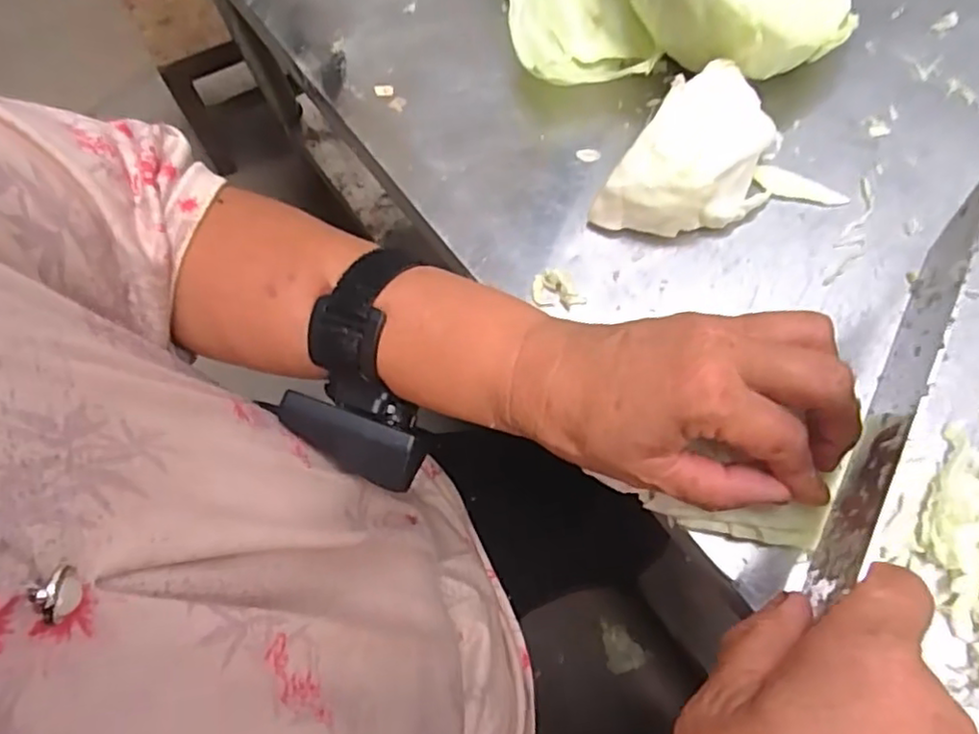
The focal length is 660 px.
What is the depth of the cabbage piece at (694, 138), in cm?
33.8
